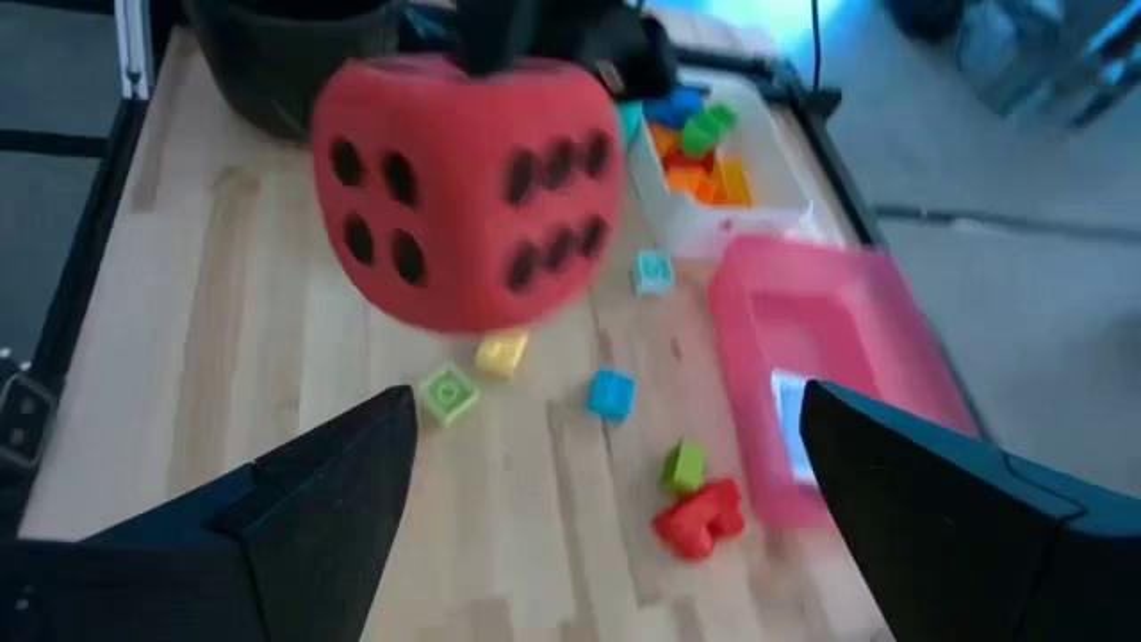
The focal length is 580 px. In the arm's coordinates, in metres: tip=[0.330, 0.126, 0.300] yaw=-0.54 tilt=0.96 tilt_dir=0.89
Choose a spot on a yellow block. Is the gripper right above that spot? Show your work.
Yellow block: pixel (492, 366)
Spot straight below the gripper: (486, 614)
Offset right in the picture ≈ -0.009 m
Offset up in the picture ≈ 0.171 m
Picture right, in the arm's axes = (cos(yaw), sin(yaw)) = (cos(-0.54), sin(-0.54)) = (0.858, -0.514)
Picture up, in the arm's axes = (-sin(yaw), cos(yaw)) = (0.514, 0.858)
Move = offset right · picture right + offset up · picture up = -0.009 · (0.858, -0.514) + 0.171 · (0.514, 0.858) = (0.080, 0.151) m
New position = tip + move = (0.330, 0.126) + (0.080, 0.151) = (0.410, 0.277) m
Length of the move = √(0.080² + 0.151²) = 0.171 m
Lined up (within 0.02 m)? 0.171 ≥ 0.02, so no
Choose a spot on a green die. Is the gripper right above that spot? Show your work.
Green die: pixel (450, 393)
Spot straight below the gripper: (486, 614)
Offset right in the picture ≈ -0.039 m
Offset up in the picture ≈ 0.140 m
Picture right, in the arm's axes = (cos(yaw), sin(yaw)) = (cos(-0.54), sin(-0.54)) = (0.858, -0.514)
Picture up, in the arm's axes = (-sin(yaw), cos(yaw)) = (0.514, 0.858)
Move = offset right · picture right + offset up · picture up = -0.039 · (0.858, -0.514) + 0.140 · (0.514, 0.858) = (0.038, 0.140) m
New position = tip + move = (0.330, 0.126) + (0.038, 0.140) = (0.368, 0.266) m
Length of the move = √(0.038² + 0.140²) = 0.145 m
Lined up (within 0.02 m)? 0.145 ≥ 0.02, so no
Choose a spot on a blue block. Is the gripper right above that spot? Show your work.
Blue block: pixel (612, 389)
Spot straight below the gripper: (486, 614)
Offset right in the picture ≈ 0.084 m
Offset up in the picture ≈ 0.159 m
Picture right, in the arm's axes = (cos(yaw), sin(yaw)) = (cos(-0.54), sin(-0.54)) = (0.858, -0.514)
Picture up, in the arm's axes = (-sin(yaw), cos(yaw)) = (0.514, 0.858)
Move = offset right · picture right + offset up · picture up = 0.084 · (0.858, -0.514) + 0.159 · (0.514, 0.858) = (0.154, 0.093) m
New position = tip + move = (0.330, 0.126) + (0.154, 0.093) = (0.484, 0.219) m
Length of the move = √(0.154² + 0.093²) = 0.180 m
Lined up (within 0.02 m)? 0.180 ≥ 0.02, so no
